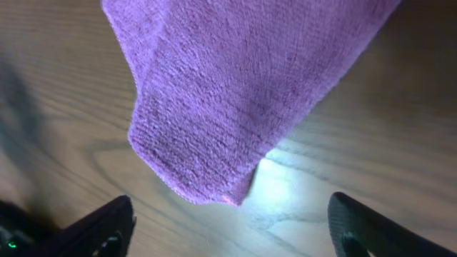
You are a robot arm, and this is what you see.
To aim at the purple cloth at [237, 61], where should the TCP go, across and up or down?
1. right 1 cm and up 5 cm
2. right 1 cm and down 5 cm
1
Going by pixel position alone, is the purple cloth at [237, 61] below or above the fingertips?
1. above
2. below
1
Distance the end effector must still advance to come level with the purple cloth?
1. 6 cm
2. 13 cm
1
